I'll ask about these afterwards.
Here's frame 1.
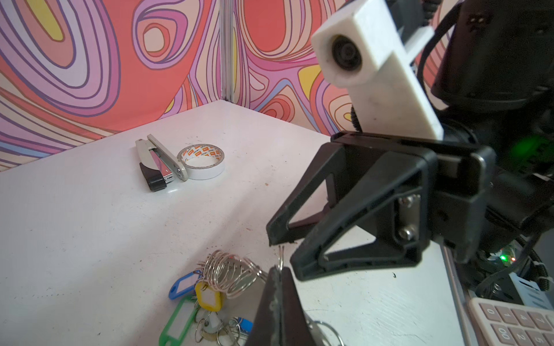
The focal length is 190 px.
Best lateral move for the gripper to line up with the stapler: left.
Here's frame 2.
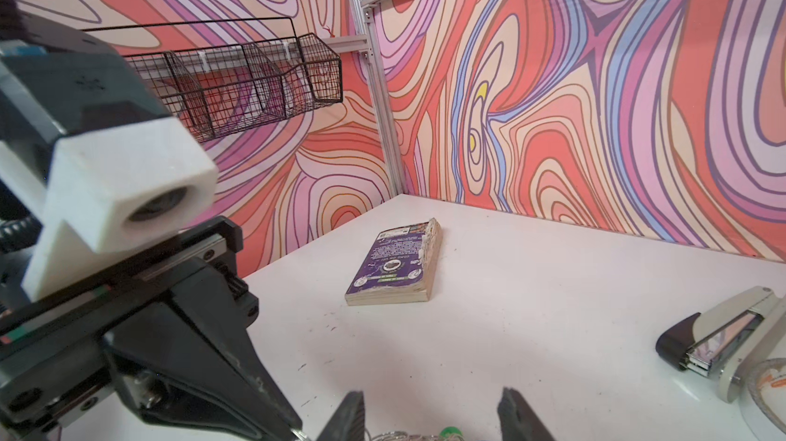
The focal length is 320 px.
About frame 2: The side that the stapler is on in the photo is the right.
